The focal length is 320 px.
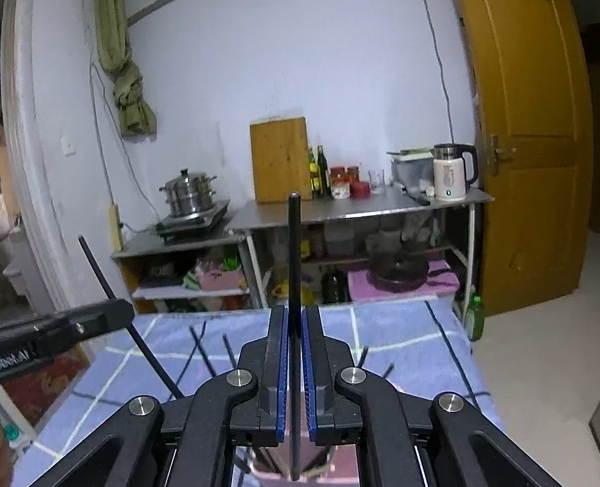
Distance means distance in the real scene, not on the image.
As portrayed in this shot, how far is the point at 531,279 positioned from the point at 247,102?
1.87 metres

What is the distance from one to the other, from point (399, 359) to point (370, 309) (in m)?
0.16

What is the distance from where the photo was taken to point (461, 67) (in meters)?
1.38

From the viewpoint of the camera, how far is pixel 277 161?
1.61 metres

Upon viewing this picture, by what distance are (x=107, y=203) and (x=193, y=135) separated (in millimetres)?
621

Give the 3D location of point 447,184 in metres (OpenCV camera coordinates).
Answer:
(0.618, -0.242, 1.195)

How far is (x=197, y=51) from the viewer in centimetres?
146.8

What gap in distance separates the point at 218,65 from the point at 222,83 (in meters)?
0.11

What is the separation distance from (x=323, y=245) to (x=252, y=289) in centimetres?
46.5

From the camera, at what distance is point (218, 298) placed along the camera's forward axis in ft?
5.25

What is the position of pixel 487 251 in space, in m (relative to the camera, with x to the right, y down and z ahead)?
(0.932, 0.043, 1.365)

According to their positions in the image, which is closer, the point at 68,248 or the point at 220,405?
the point at 220,405

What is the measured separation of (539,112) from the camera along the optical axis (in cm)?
110.2

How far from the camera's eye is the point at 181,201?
1.44 metres

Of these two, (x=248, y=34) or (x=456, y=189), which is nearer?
(x=456, y=189)

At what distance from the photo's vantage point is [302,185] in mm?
1614

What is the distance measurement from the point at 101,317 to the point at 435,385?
0.45 metres

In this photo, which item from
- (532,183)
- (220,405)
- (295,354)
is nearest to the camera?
(220,405)

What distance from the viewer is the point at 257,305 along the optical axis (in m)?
1.46

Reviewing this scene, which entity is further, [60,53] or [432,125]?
[432,125]

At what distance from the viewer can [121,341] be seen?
2.109ft

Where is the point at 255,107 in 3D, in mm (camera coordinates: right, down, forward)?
(-238, -731, 1578)

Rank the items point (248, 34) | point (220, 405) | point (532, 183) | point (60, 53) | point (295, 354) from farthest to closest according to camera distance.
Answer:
point (248, 34)
point (532, 183)
point (60, 53)
point (295, 354)
point (220, 405)
